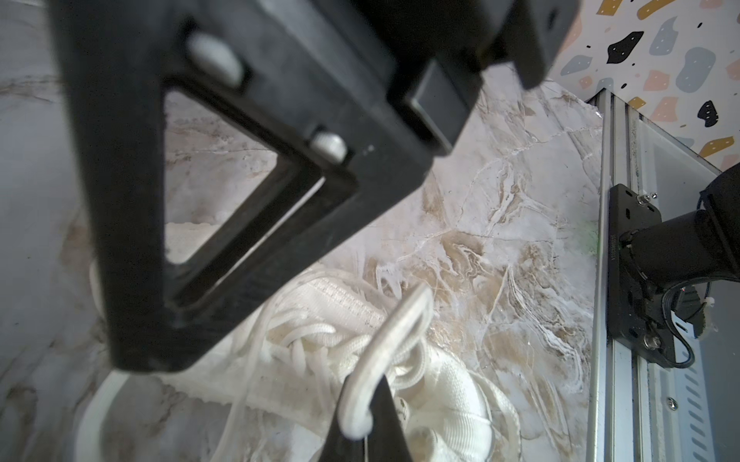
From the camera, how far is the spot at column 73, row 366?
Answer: Approximately 13.7 cm.
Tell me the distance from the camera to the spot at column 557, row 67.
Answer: Estimated at 45.3 cm.
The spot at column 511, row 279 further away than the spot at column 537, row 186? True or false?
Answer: false
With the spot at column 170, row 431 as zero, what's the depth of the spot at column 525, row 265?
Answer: The spot at column 525, row 265 is 11.7 cm farther back.
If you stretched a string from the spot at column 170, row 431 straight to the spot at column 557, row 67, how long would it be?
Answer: Close to 65.9 cm.
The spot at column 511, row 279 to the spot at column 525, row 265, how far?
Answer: Looks like 2.6 cm.
